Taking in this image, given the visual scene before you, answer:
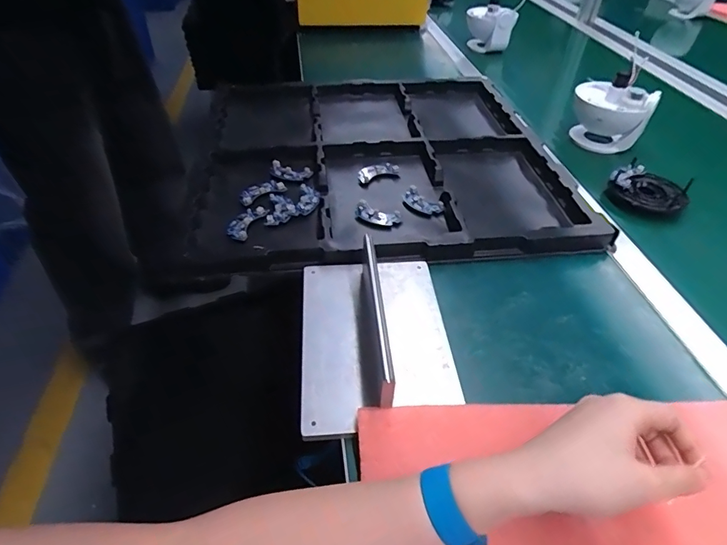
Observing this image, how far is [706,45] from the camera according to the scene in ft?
4.57

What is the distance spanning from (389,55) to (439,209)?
61.6 centimetres

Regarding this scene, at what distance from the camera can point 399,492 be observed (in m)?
0.28

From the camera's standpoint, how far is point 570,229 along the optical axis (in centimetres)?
53.1

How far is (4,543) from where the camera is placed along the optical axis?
0.22m

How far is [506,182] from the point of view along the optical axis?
0.66m

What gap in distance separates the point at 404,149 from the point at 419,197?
0.13 metres

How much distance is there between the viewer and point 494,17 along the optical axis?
3.246 feet

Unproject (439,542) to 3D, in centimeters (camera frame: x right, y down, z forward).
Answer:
(4.8, 17.1, 28.0)

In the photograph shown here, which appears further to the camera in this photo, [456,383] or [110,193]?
[110,193]

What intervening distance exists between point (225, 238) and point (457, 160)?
36.6 centimetres

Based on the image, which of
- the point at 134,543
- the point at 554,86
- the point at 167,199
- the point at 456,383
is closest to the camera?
the point at 134,543

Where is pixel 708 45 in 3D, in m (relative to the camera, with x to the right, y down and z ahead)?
(1.089, -0.717, 1.391)

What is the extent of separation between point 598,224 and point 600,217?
0.050ft

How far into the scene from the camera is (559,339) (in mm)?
447

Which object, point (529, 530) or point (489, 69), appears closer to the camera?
point (529, 530)

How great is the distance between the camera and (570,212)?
591 mm

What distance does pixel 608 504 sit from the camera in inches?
10.08

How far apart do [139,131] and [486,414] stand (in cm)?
102.8

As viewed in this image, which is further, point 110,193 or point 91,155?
point 110,193

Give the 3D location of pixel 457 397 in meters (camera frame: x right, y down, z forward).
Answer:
(0.083, 0.110, 0.390)

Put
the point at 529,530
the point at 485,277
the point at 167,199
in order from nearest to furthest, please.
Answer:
1. the point at 529,530
2. the point at 485,277
3. the point at 167,199

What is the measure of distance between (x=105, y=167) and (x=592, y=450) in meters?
1.01
